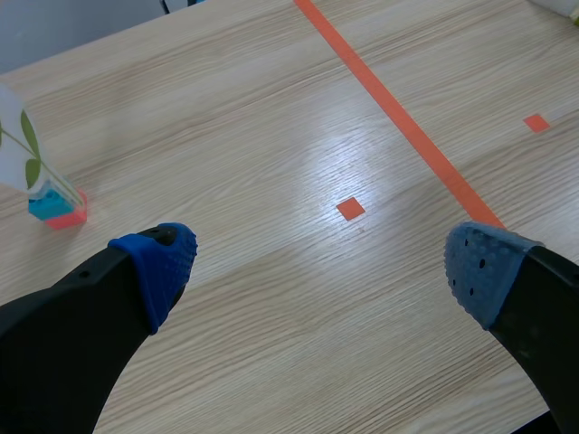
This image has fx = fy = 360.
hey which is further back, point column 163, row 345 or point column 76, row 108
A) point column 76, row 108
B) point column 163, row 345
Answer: A) point column 76, row 108
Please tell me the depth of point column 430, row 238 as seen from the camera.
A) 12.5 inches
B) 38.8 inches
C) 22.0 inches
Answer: A) 12.5 inches
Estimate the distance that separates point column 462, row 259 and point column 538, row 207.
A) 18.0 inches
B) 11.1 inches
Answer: B) 11.1 inches
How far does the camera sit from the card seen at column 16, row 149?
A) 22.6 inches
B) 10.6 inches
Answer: B) 10.6 inches
